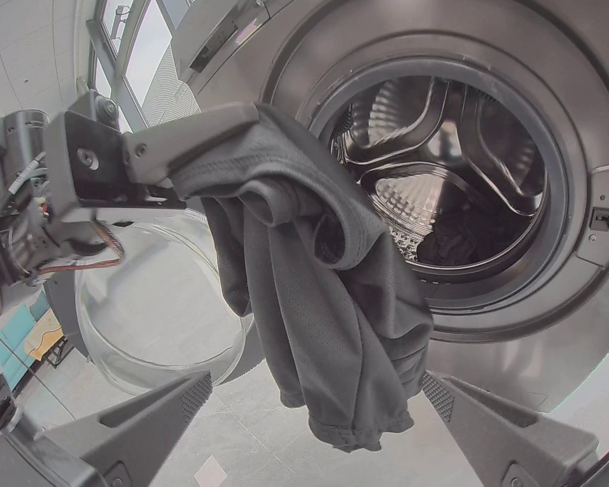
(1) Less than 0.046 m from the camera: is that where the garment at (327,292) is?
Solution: No
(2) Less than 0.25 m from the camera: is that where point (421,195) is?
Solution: No
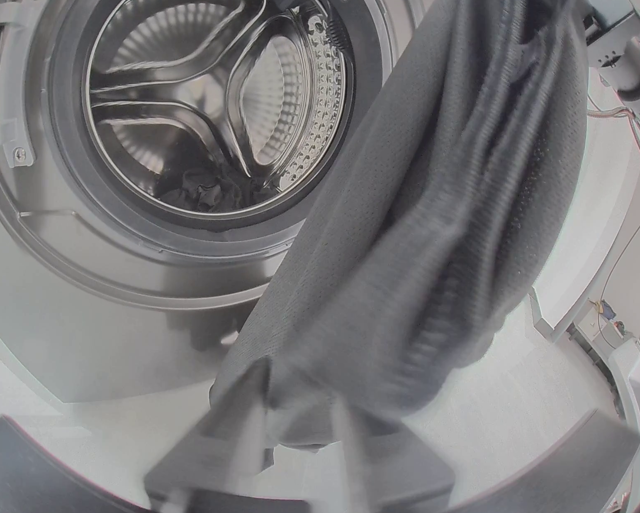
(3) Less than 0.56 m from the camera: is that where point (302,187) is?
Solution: Yes
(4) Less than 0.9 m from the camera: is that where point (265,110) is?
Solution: Yes
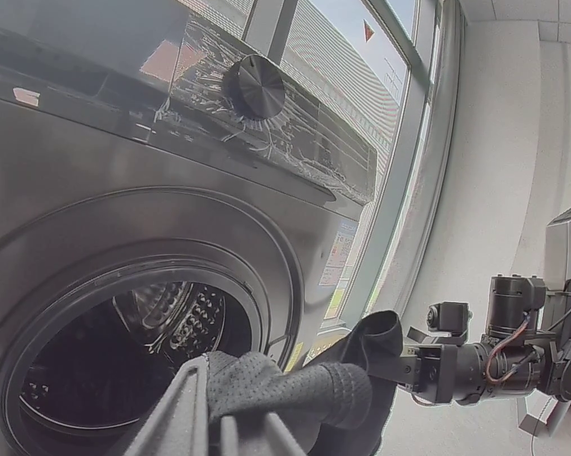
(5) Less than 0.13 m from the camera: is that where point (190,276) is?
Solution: No
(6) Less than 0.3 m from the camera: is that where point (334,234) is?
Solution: No
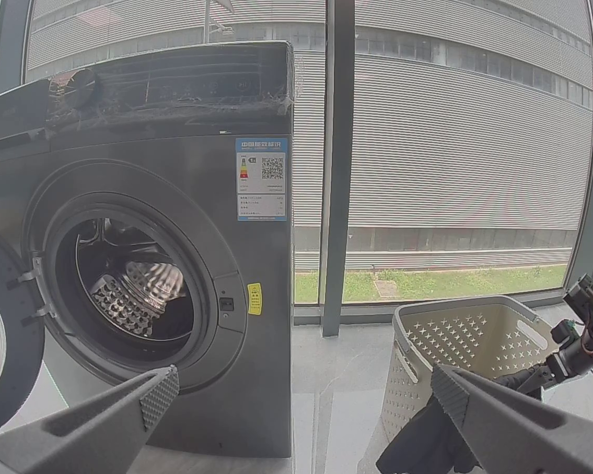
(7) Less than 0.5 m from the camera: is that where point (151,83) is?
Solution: Yes
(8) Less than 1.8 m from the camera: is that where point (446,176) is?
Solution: Yes
